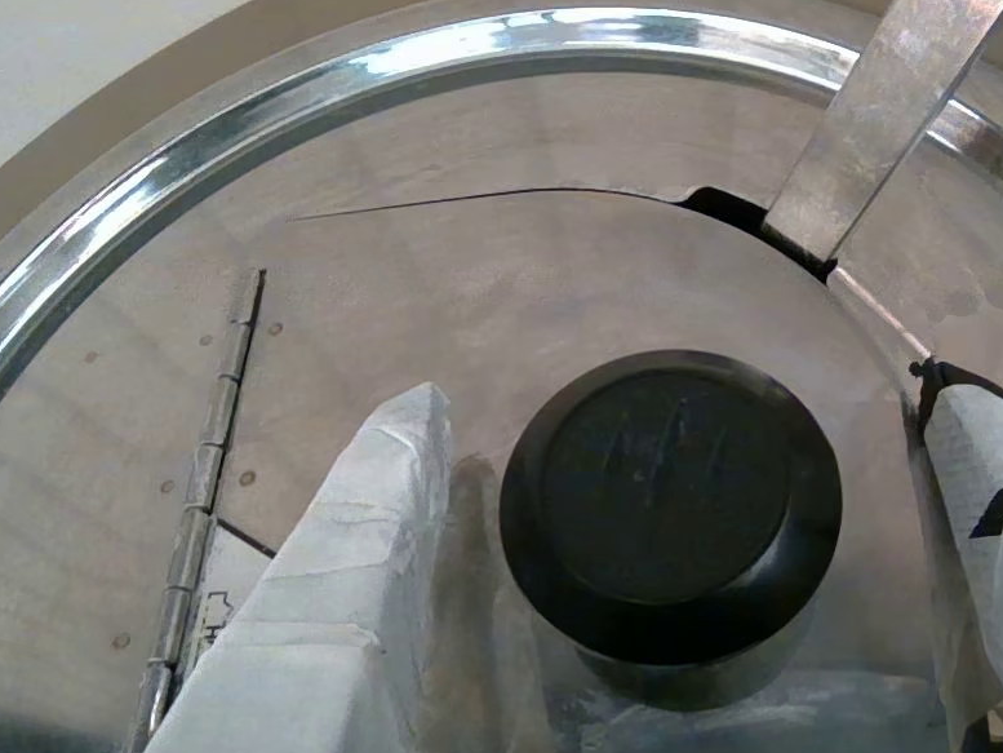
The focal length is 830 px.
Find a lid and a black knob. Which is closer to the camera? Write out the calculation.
Lid: pixel (617, 271), depth ~ 15.6 cm
Black knob: pixel (671, 494), depth ~ 10.5 cm
Comparison: 10.5 < 15.6
Answer: black knob
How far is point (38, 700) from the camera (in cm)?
13.4
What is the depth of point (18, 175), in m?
0.187
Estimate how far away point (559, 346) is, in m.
0.151
